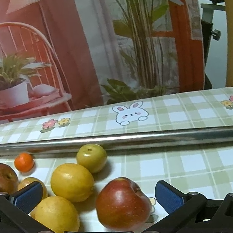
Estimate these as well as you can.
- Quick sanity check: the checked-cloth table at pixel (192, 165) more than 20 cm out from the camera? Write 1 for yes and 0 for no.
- 1
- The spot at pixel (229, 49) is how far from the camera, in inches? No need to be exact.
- Approx. 16 in
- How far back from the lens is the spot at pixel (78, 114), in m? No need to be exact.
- Approx. 0.45 m
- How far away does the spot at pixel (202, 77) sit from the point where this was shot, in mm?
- Approx. 606 mm
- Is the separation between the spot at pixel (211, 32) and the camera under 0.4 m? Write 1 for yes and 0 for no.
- 0
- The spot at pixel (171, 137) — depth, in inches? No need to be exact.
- Approx. 11 in
